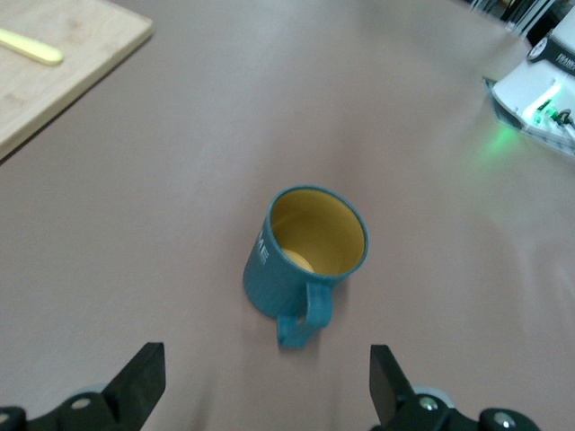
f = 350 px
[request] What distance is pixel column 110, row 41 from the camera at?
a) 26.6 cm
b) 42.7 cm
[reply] b) 42.7 cm
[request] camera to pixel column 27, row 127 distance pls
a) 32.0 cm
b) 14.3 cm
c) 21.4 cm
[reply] a) 32.0 cm
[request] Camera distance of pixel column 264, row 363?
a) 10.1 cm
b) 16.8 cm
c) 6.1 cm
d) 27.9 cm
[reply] d) 27.9 cm
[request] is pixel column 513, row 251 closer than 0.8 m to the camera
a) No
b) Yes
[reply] b) Yes
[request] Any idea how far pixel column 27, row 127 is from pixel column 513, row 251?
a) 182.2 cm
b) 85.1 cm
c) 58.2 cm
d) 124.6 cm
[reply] c) 58.2 cm
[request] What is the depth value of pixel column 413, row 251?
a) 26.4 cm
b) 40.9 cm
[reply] b) 40.9 cm
